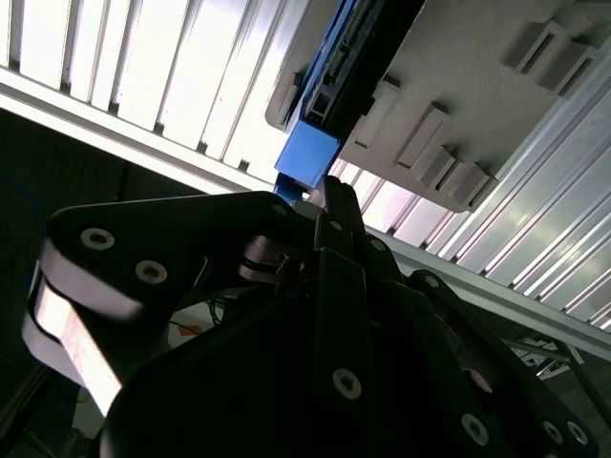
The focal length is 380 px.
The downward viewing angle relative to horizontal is 56 degrees.
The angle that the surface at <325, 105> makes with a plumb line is 84 degrees.
